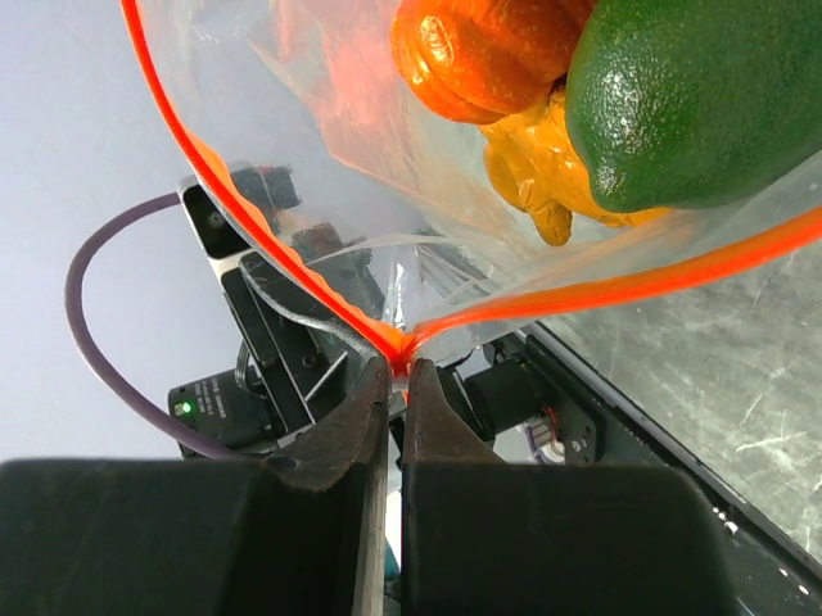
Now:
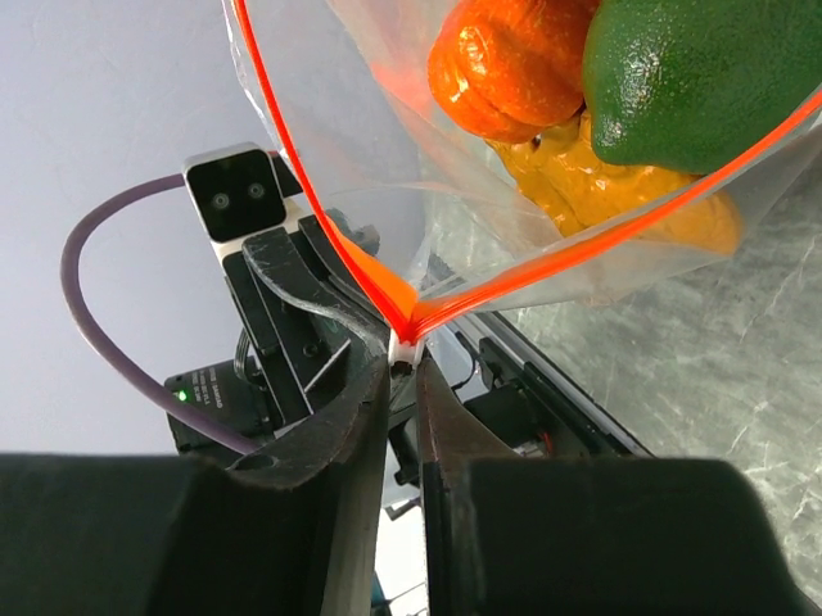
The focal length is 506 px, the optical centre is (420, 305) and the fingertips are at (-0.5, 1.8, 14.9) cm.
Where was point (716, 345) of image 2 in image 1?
[727, 310]
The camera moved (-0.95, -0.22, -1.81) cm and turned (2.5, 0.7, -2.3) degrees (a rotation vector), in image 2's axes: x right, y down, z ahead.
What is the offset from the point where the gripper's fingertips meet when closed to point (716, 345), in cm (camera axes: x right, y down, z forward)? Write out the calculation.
In image 1: (727, 310)
Lens distortion: small
Without the rotation = (727, 310) rotated by (-2.5, -0.7, 2.3) degrees = (718, 344)
Shift in x = 718 - 716 = 2 px, too small to triangulate
Estimated depth ≈ 28.1 cm
Right of the camera ≈ 16.6 cm
Down from the camera ≈ 2.3 cm
Offset = (right, down, depth) - fingertips = (16.6, 2.3, 28.1) - (-0.5, 1.8, 14.9) = (17.1, 0.5, 13.2) cm
Is that point where the fingertips would close? no
